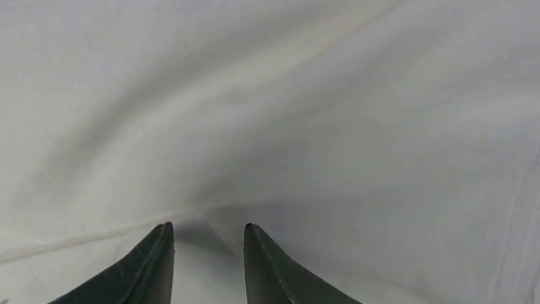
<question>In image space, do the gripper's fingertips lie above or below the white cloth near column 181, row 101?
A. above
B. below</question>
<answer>B</answer>
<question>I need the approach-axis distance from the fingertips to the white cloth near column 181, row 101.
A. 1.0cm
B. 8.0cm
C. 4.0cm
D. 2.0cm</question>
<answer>C</answer>
